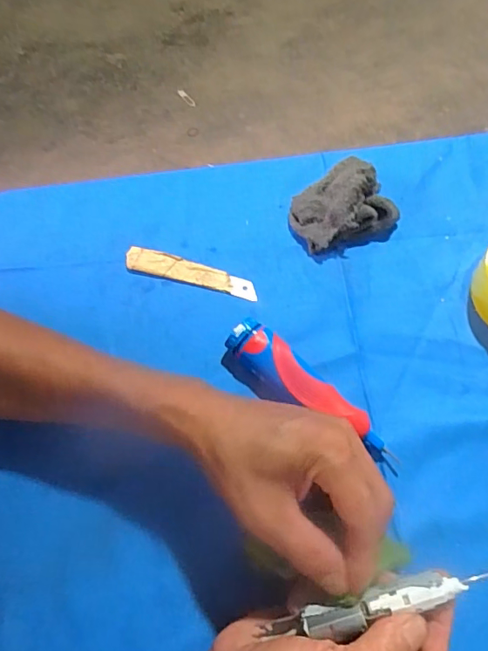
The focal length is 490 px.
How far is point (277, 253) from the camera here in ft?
1.491

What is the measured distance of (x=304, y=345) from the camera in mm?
414

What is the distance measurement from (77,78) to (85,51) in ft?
0.362

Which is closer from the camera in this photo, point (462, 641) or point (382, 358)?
point (462, 641)

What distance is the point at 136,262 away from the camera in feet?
1.433

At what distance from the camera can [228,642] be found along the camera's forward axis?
289 mm

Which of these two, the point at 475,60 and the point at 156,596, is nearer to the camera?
the point at 156,596

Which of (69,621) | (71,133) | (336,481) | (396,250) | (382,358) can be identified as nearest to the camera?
(336,481)

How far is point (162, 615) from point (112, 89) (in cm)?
146.7

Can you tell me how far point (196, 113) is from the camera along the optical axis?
1388 millimetres

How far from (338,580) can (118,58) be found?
5.278 feet

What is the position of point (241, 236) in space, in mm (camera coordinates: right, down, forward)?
(-2, -83, 459)

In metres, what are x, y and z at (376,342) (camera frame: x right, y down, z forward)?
(0.114, 0.015, 0.415)

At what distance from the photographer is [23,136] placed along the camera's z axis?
1.342 meters

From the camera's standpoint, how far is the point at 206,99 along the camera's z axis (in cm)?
140.2

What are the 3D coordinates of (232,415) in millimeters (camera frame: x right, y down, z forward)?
(-7, 54, 292)

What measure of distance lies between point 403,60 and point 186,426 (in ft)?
5.060

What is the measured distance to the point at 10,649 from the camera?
0.315 m

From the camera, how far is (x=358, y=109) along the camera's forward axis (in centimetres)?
143.9

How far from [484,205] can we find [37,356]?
0.432 m

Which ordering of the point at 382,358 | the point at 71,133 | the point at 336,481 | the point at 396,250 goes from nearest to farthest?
the point at 336,481 → the point at 382,358 → the point at 396,250 → the point at 71,133

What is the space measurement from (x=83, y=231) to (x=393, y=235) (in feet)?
0.960

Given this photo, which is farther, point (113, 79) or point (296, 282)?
point (113, 79)
